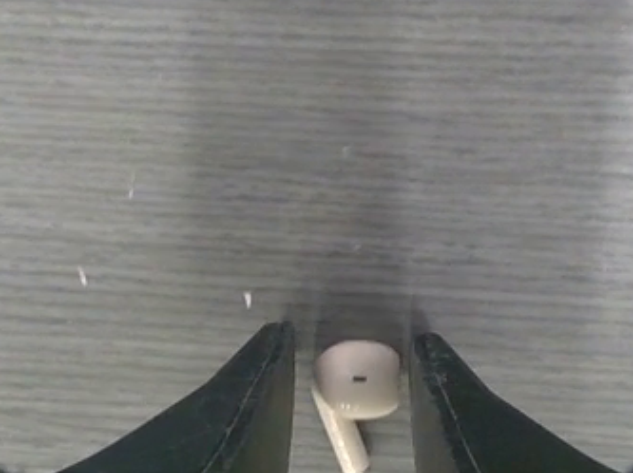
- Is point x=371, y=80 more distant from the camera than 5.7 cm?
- yes
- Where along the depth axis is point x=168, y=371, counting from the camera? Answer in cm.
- I'd estimate 15.8 cm.
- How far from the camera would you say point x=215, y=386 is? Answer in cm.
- The depth is 11.0 cm.
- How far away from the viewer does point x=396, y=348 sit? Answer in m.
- It's 0.150 m away.
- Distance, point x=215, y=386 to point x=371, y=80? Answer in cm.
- approx 6.3 cm
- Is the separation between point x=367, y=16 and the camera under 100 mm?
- no
